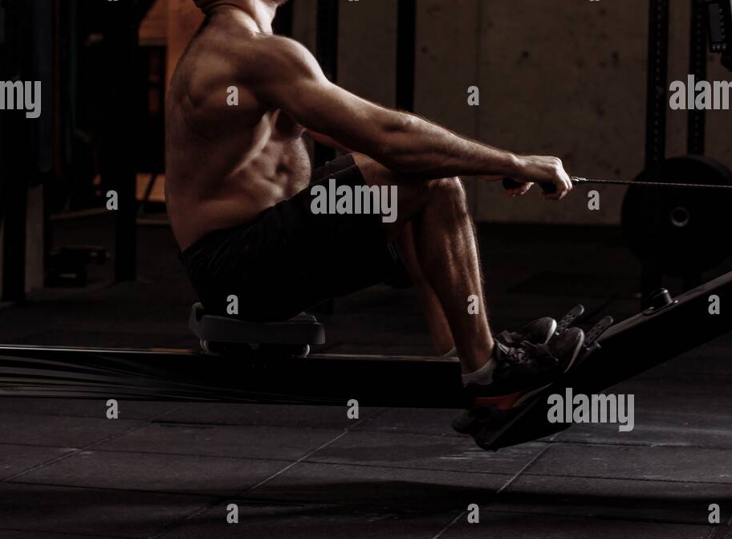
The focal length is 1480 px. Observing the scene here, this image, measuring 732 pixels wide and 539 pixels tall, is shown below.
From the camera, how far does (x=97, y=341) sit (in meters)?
6.26

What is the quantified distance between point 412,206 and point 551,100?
9.09 meters

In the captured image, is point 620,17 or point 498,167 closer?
point 498,167

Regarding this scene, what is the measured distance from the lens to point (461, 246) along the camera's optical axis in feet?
11.3

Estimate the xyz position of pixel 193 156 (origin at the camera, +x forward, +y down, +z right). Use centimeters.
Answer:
(353, -27, -41)

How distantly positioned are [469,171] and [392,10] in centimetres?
924

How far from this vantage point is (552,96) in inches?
484

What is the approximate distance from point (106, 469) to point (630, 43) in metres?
8.96

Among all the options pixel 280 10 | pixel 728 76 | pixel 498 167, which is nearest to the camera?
pixel 498 167

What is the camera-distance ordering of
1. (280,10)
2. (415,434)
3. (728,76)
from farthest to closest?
(728,76) → (280,10) → (415,434)

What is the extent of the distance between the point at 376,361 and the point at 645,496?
0.74 m

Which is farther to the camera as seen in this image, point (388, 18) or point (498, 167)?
point (388, 18)

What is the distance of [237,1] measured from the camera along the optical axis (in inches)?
141

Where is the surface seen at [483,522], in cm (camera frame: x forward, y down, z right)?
(338, 58, 27)

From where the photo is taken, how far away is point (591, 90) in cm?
1220

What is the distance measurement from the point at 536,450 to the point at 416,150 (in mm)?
1245

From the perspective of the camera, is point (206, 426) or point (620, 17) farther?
point (620, 17)

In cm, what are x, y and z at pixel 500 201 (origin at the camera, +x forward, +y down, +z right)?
(1240, -57, 113)

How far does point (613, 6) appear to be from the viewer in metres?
12.1

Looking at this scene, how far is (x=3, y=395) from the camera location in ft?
11.8

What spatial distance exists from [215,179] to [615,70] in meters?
9.05

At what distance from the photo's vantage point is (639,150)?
479 inches

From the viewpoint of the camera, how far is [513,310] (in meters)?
7.43
